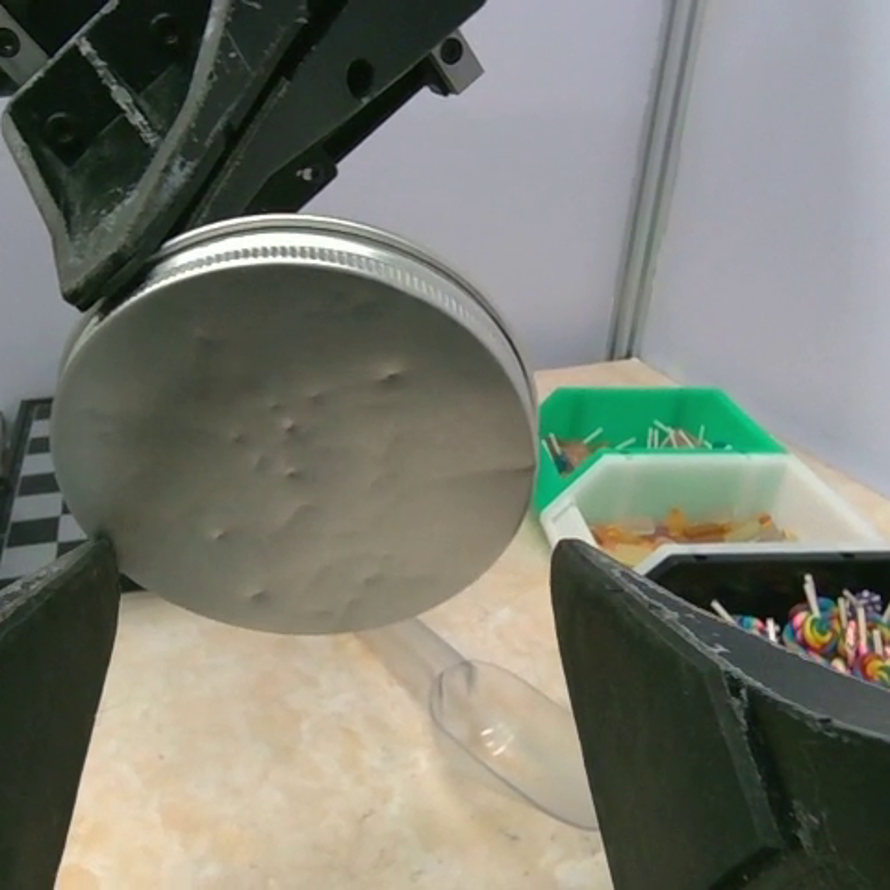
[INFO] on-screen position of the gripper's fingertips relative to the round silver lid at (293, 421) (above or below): below
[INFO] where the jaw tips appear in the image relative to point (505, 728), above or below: above
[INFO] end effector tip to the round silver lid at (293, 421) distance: 37 mm
